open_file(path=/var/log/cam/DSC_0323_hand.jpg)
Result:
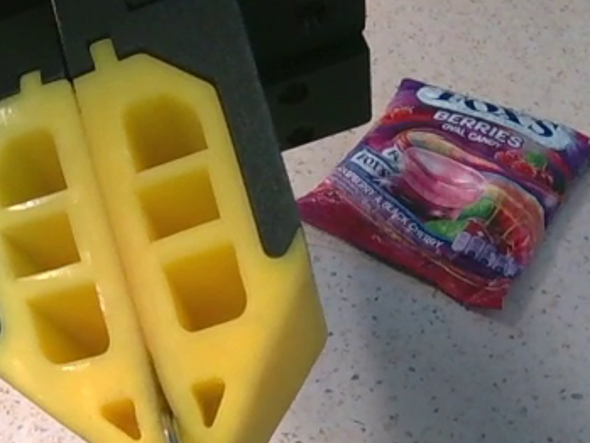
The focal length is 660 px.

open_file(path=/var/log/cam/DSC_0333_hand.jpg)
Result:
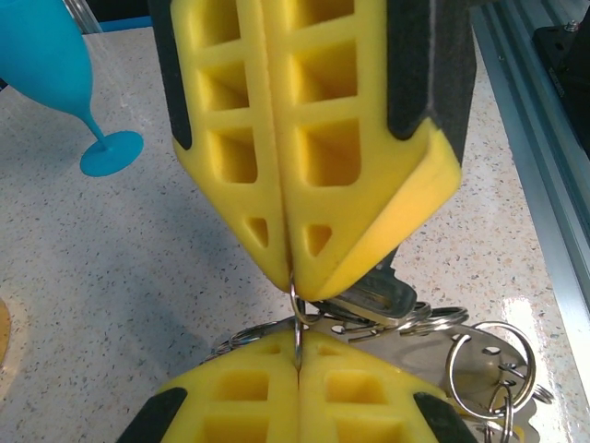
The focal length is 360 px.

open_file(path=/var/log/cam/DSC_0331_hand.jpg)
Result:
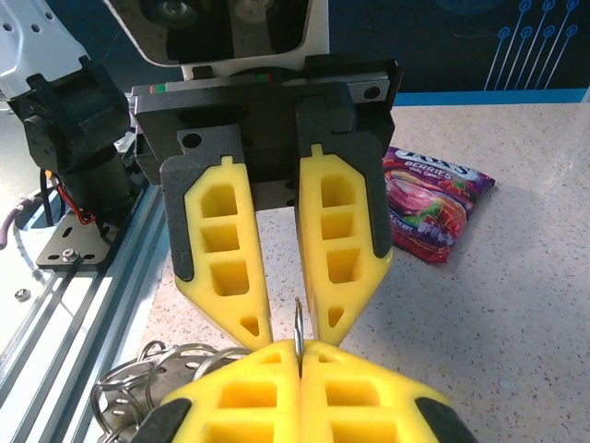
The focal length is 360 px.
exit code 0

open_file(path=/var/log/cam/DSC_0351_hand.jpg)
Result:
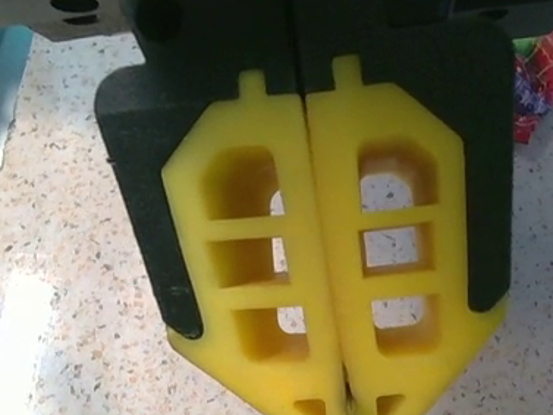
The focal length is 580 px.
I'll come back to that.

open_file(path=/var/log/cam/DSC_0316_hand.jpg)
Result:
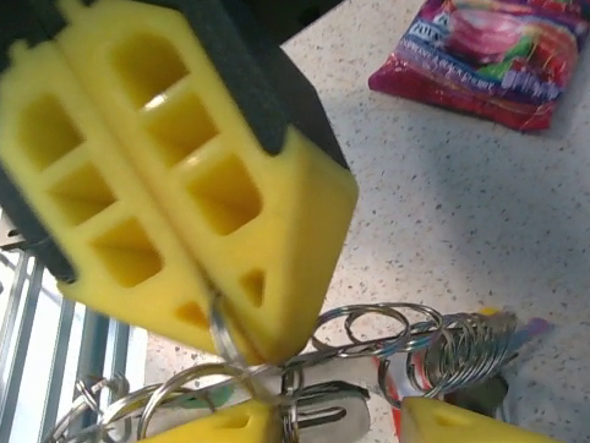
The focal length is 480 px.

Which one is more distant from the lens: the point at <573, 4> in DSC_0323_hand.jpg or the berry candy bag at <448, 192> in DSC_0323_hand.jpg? It's the point at <573, 4> in DSC_0323_hand.jpg.
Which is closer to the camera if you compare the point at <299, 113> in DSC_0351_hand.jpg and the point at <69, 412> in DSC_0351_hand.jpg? Should be the point at <299, 113> in DSC_0351_hand.jpg.
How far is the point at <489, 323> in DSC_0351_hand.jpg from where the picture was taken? 8.2cm or so.
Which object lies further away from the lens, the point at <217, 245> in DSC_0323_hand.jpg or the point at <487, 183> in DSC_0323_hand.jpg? The farther one is the point at <487, 183> in DSC_0323_hand.jpg.
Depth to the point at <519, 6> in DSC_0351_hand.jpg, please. Roughly 10.3cm from the viewpoint.
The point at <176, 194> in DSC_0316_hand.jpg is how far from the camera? Looks like 7.8cm.
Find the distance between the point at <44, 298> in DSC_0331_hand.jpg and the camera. Its depth is about 32.3cm.
